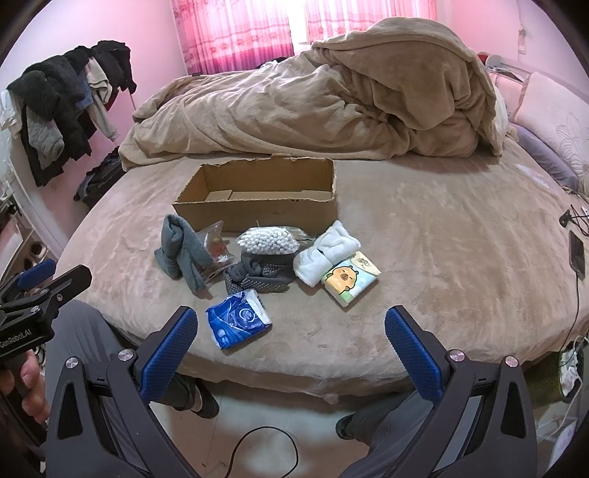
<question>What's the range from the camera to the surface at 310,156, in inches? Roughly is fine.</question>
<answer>About 20in.</answer>
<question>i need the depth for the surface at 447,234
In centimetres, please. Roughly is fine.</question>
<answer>About 32cm.</answer>
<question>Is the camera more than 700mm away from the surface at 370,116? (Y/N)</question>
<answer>N.</answer>
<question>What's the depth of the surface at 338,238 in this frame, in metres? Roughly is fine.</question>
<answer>I'd say 0.29m.</answer>
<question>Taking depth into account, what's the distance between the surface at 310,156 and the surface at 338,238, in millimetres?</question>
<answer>~302mm</answer>
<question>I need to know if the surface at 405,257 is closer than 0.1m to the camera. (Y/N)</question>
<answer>N.</answer>
